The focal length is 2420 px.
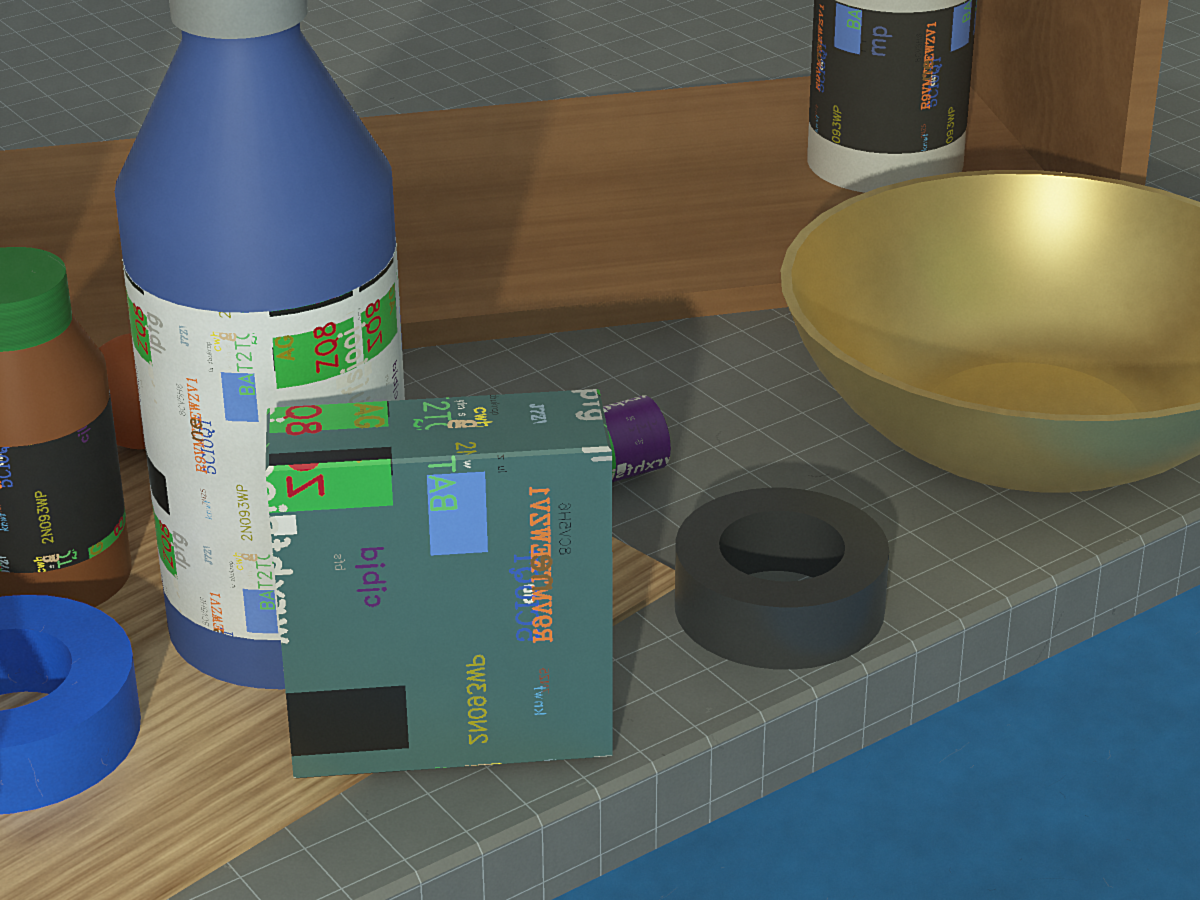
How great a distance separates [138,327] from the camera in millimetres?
555

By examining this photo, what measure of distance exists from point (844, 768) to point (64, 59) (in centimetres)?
116.8

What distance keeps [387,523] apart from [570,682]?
61 mm

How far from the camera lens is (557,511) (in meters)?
0.530

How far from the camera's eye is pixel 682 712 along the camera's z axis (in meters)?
0.586

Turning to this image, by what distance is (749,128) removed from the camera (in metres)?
0.855

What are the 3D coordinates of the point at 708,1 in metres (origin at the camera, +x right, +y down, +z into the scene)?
(0.044, -0.182, 0.982)

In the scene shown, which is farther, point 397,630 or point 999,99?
point 999,99

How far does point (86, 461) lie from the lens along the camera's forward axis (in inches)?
23.63

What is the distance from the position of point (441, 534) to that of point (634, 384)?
200mm

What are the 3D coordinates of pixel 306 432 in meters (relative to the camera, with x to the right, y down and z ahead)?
(-0.064, -0.004, 0.528)

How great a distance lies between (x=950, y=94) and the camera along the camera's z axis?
79.6 cm

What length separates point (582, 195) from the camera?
80.9 centimetres

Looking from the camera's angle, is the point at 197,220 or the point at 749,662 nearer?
the point at 197,220

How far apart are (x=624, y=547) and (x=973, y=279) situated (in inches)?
6.35

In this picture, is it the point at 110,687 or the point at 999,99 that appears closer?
the point at 110,687

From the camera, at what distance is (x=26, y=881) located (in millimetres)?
533
